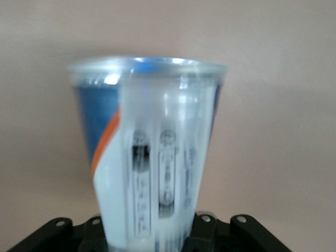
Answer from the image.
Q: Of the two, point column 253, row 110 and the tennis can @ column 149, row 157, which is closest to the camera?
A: the tennis can @ column 149, row 157
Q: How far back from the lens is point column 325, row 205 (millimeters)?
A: about 351 millimeters
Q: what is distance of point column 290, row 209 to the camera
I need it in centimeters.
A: about 35.8 centimeters
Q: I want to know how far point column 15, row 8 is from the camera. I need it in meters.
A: about 0.289 meters
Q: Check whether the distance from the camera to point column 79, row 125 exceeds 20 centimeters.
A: yep
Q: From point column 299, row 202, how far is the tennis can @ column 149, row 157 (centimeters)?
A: about 37.7 centimeters
